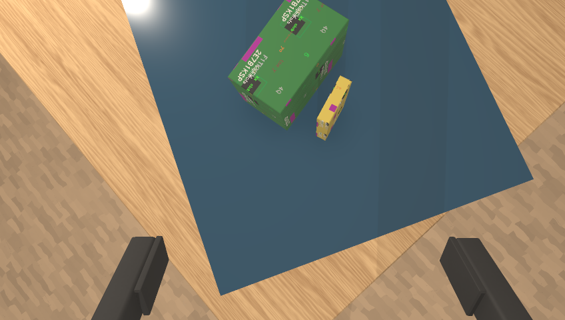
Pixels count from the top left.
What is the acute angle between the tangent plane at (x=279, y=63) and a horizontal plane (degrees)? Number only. 0
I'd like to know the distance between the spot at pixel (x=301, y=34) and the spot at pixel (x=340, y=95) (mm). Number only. 77
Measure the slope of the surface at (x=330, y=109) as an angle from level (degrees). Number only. 0
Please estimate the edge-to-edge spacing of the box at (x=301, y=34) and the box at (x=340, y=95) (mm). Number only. 27
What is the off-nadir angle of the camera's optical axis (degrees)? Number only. 8
